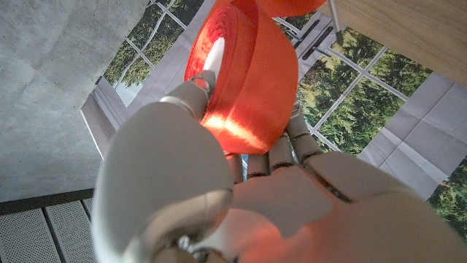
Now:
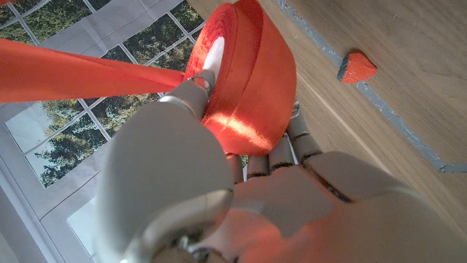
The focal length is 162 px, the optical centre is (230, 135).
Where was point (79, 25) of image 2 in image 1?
[177, 43]
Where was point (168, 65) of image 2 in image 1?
hidden
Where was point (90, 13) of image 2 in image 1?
[183, 30]
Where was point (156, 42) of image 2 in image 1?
hidden
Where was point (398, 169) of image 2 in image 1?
out of view
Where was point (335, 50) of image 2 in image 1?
out of view
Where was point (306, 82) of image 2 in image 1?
out of view
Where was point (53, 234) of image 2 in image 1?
hidden
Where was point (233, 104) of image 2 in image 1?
moved
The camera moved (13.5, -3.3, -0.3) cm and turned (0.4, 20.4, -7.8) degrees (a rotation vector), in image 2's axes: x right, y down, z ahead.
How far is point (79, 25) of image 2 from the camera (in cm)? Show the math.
Match in image 1: (177, 43)
Lens distortion: small, but non-square pixels can throw off triangulation
Depth: about 55.4 cm
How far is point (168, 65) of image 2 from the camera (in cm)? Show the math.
Match in image 1: hidden, so can't triangulate
Depth: about 54.7 cm
